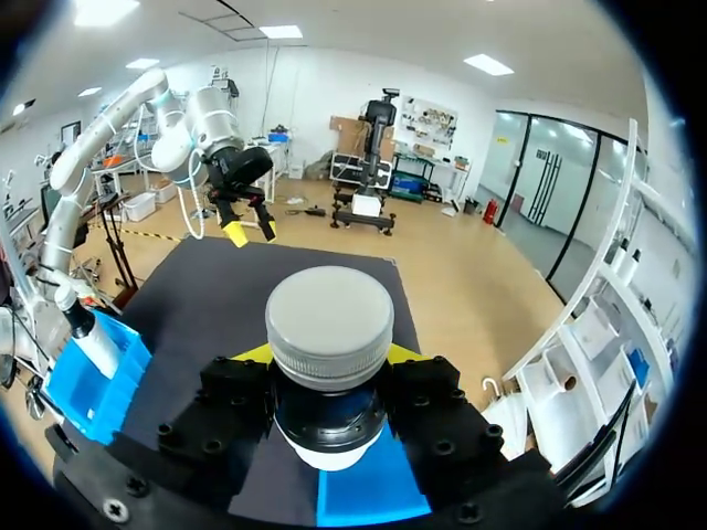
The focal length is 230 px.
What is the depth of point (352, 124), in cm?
330.0
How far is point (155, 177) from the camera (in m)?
2.934
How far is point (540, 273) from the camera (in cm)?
240.9
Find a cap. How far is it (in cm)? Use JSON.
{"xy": [329, 315], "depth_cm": 7.4}
